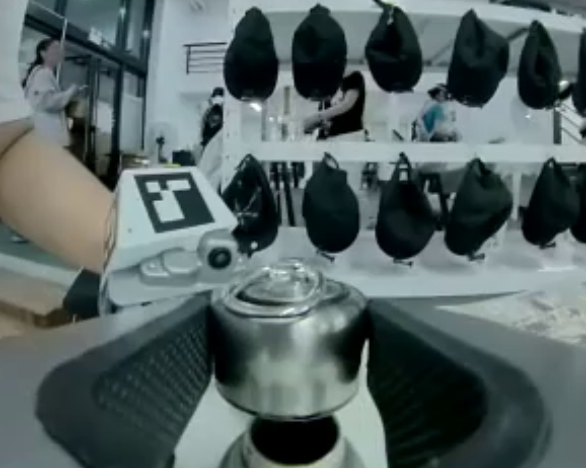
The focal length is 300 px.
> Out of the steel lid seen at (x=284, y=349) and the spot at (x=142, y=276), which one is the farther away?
the spot at (x=142, y=276)
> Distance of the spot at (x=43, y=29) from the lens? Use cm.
288.9 cm
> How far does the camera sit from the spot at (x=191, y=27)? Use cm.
594.1 cm
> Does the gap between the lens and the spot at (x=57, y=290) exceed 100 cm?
yes
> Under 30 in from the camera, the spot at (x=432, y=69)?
no
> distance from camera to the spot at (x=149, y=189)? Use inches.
8.2 in
